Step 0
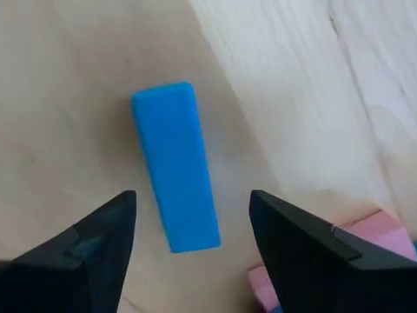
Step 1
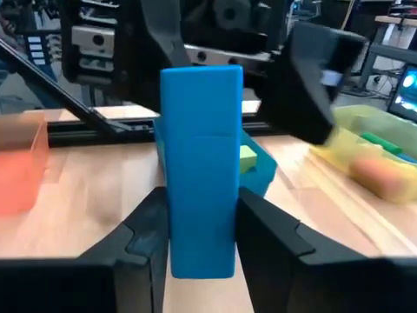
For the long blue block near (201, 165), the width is 1 inch.
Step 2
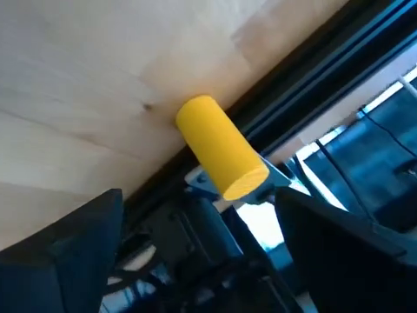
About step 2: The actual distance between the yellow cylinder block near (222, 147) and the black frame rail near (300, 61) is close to 3 inches.
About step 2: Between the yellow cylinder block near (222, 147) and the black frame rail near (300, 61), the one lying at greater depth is the black frame rail.
